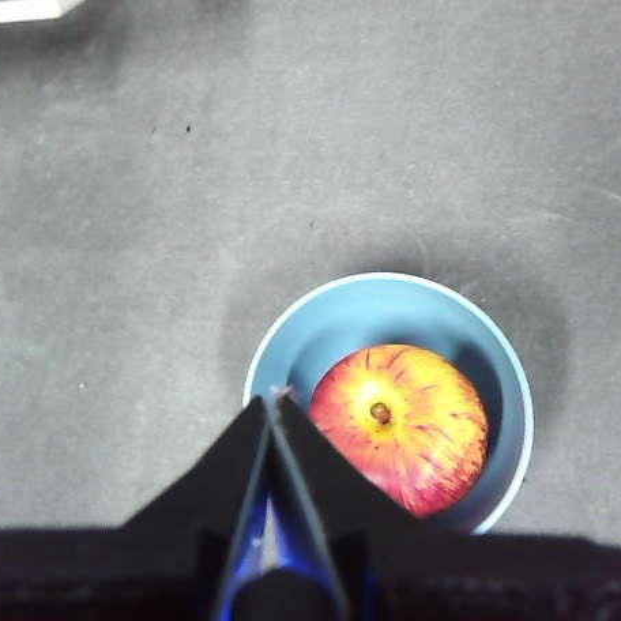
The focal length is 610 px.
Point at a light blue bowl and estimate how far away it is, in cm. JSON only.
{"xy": [361, 311], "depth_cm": 30.7}
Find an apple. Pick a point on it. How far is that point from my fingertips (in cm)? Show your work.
Where the fingertips would meet: pixel (273, 410), depth ≈ 13.4 cm
Apple: pixel (394, 406), depth ≈ 25.1 cm
Ahead = object depth − fingertip depth = 25.1 − 13.4 = 11.7 cm
Right of the fingertips ≈ 4.9 cm
Down from the fingertips ≈ 2.1 cm
Total distance = √(ahead² + right² + down²) = √(11.7² + 4.9² + 2.1²) = 12.9 cm
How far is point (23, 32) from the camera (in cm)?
44.5
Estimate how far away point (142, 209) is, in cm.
38.4
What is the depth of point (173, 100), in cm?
39.3
